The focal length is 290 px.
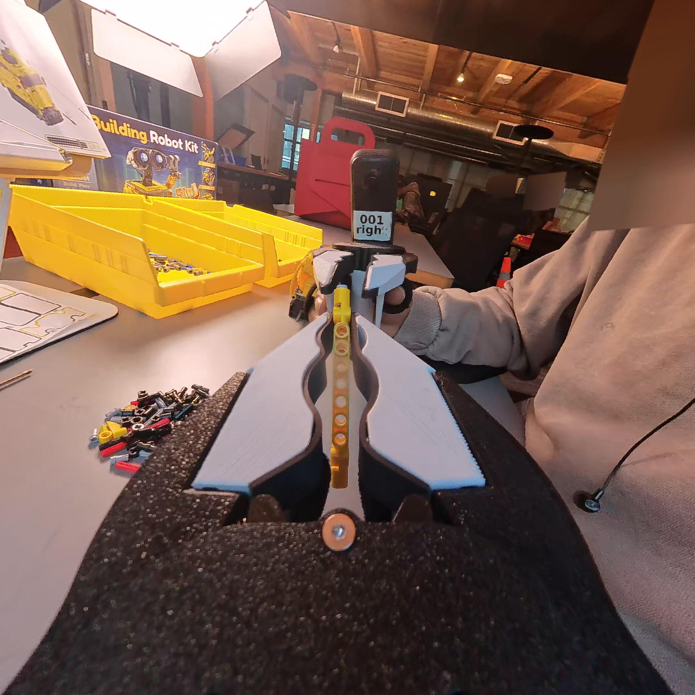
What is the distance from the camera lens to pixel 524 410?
1.228 ft

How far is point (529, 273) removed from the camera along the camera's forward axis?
0.40m

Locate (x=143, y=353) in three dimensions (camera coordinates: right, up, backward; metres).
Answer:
(-0.219, -0.006, -0.314)

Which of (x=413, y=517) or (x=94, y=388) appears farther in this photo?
(x=94, y=388)

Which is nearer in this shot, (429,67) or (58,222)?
(58,222)

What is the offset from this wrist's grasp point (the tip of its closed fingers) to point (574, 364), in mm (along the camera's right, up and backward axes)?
(204, -30, -110)

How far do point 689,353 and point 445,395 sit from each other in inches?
8.16

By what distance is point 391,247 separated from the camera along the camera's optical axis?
282mm

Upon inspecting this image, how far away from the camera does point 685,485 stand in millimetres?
162

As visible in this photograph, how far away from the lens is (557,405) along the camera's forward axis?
0.27 m

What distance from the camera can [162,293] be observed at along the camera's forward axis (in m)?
0.35

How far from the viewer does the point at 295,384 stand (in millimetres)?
91

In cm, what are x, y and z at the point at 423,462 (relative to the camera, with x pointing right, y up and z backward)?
(1.8, -2.7, -6.9)

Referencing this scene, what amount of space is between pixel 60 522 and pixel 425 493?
0.719 feet

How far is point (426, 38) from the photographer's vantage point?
2.92 metres

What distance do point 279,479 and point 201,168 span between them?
2.595ft

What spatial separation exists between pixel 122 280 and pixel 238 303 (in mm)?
152

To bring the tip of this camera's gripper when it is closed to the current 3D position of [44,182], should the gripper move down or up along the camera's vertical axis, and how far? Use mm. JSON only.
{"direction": "up", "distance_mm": 244}

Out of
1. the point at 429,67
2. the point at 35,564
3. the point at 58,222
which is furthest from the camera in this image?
the point at 429,67

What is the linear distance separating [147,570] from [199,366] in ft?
0.96

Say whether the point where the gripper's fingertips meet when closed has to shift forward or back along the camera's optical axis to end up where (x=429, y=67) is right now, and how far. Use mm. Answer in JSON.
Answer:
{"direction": "forward", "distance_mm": 4790}

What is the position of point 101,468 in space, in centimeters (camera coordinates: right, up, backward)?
(-16.7, -8.2, -19.8)

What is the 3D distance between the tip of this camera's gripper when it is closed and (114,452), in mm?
198

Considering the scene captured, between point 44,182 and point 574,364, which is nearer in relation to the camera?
point 574,364

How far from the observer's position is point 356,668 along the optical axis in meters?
0.04

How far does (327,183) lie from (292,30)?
557.5 cm

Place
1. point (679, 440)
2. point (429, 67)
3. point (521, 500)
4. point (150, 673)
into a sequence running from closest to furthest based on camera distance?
point (150, 673)
point (521, 500)
point (679, 440)
point (429, 67)
